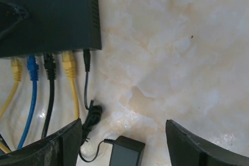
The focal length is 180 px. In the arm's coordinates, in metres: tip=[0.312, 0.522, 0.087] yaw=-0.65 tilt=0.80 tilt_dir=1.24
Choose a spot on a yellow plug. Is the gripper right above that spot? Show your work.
Yellow plug: at (16, 67)
Spot straight below the gripper: (141, 109)
Gap right in the picture ≈ -0.177 m
Gap up in the picture ≈ 0.053 m
Picture right, in the arm's axes = (cos(yaw), sin(yaw)) = (cos(-0.65), sin(-0.65)) = (0.796, -0.605)
Picture up, in the arm's axes = (-sin(yaw), cos(yaw)) = (0.605, 0.796)
Move = gap right * picture right + gap up * picture up = -0.177 * (0.796, -0.605) + 0.053 * (0.605, 0.796) = (-0.109, 0.149) m
Target = tip + move = (0.312, 0.522) + (-0.109, 0.149) = (0.203, 0.671) m
Length of the move = sqrt((-0.109)^2 + 0.149^2) = 0.185 m
Lined up (within 0.02 m)? 0.185 >= 0.02, so no
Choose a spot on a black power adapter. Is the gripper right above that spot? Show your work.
Black power adapter: at (125, 161)
Spot straight below the gripper: (141, 109)
Gap right in the picture ≈ -0.012 m
Gap up in the picture ≈ -0.057 m
Picture right, in the arm's axes = (cos(yaw), sin(yaw)) = (cos(-0.65), sin(-0.65)) = (0.796, -0.605)
Picture up, in the arm's axes = (-sin(yaw), cos(yaw)) = (0.605, 0.796)
Move = gap right * picture right + gap up * picture up = -0.012 * (0.796, -0.605) + (-0.057) * (0.605, 0.796) = (-0.044, -0.038) m
Target = tip + move = (0.312, 0.522) + (-0.044, -0.038) = (0.268, 0.484) m
Length of the move = sqrt((-0.044)^2 + (-0.038)^2) = 0.058 m
Lined up (within 0.02 m)? 0.058 >= 0.02, so no
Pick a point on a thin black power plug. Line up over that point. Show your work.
Thin black power plug: at (87, 58)
Spot straight below the gripper: (141, 109)
Gap right in the picture ≈ -0.064 m
Gap up in the picture ≈ 0.061 m
Picture right, in the arm's axes = (cos(yaw), sin(yaw)) = (cos(-0.65), sin(-0.65)) = (0.796, -0.605)
Picture up, in the arm's axes = (-sin(yaw), cos(yaw)) = (0.605, 0.796)
Move = gap right * picture right + gap up * picture up = -0.064 * (0.796, -0.605) + 0.061 * (0.605, 0.796) = (-0.014, 0.087) m
Target = tip + move = (0.312, 0.522) + (-0.014, 0.087) = (0.298, 0.609) m
Length of the move = sqrt((-0.014)^2 + 0.087^2) = 0.088 m
Already lined up (within 0.02 m)? 0.088 >= 0.02, so no
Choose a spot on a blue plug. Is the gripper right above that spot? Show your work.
Blue plug: at (32, 65)
Spot straight below the gripper: (141, 109)
Gap right in the picture ≈ -0.148 m
Gap up in the picture ≈ 0.054 m
Picture right, in the arm's axes = (cos(yaw), sin(yaw)) = (cos(-0.65), sin(-0.65)) = (0.796, -0.605)
Picture up, in the arm's axes = (-sin(yaw), cos(yaw)) = (0.605, 0.796)
Move = gap right * picture right + gap up * picture up = -0.148 * (0.796, -0.605) + 0.054 * (0.605, 0.796) = (-0.085, 0.133) m
Target = tip + move = (0.312, 0.522) + (-0.085, 0.133) = (0.227, 0.655) m
Length of the move = sqrt((-0.085)^2 + 0.133^2) = 0.158 m
Lined up (within 0.02 m)? 0.158 >= 0.02, so no
